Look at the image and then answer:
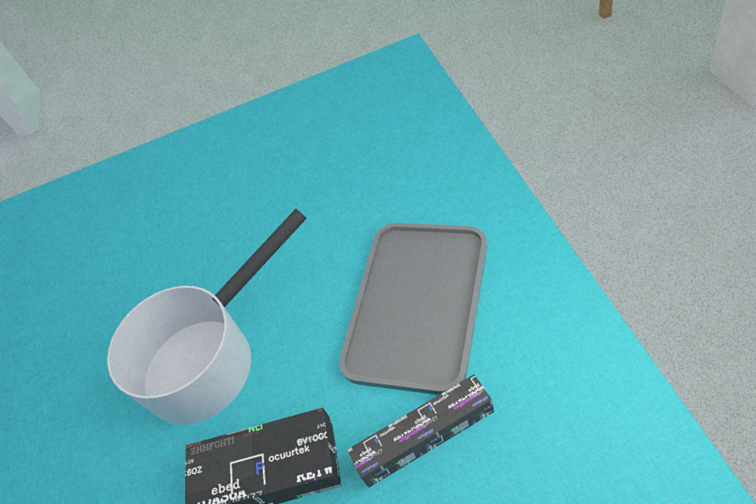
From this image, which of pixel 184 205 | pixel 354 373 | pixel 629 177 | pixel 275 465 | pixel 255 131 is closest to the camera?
pixel 275 465

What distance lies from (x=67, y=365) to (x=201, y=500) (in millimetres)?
370

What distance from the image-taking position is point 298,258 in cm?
101.7

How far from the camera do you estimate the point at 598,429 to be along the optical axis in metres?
0.759

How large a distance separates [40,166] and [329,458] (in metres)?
2.204

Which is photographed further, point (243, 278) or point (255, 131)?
point (255, 131)

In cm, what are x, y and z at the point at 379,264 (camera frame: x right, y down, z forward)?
(0.2, 2.0, 97.1)

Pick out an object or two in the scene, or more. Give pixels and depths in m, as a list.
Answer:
- tray [416,308]: 0.911 m
- pot [188,344]: 0.959 m

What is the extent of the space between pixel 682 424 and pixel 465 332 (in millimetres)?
282

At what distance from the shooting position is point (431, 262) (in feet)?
3.125

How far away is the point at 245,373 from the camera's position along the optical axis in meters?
0.900

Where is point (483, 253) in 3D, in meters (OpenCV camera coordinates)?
(0.154, 0.003, 0.929)

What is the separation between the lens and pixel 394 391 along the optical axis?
845 millimetres

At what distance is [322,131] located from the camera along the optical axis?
118.7 centimetres

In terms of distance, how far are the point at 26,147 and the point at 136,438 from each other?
2.122 meters

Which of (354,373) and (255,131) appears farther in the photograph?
(255,131)

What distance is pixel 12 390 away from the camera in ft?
3.231

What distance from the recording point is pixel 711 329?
1514 millimetres
